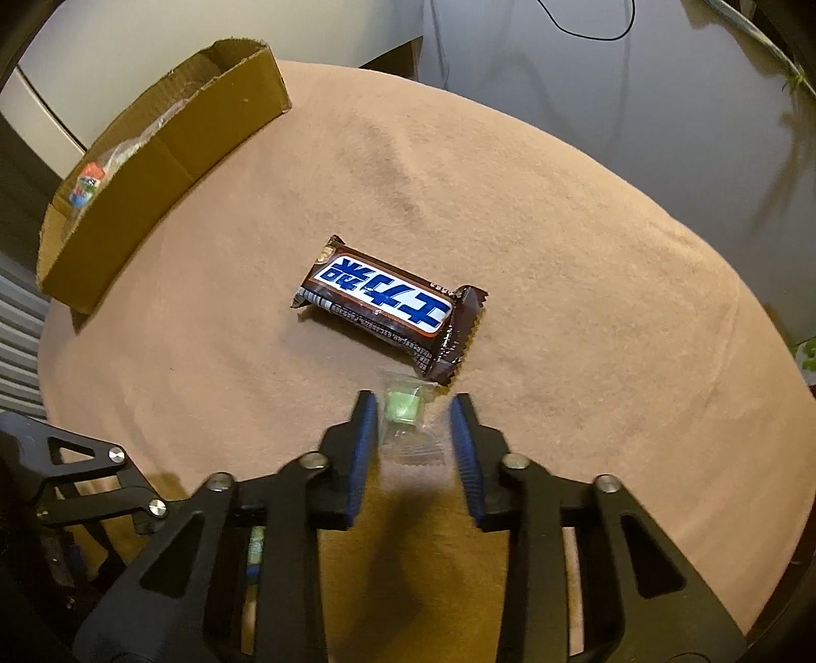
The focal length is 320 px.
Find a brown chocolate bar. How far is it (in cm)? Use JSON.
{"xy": [426, 319], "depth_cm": 11.9}
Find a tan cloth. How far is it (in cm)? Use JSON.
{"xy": [621, 351], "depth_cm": 12.5}
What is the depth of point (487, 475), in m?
0.07
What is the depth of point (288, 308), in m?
0.15
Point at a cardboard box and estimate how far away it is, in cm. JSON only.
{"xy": [233, 86], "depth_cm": 14.3}
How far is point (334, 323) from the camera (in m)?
0.14
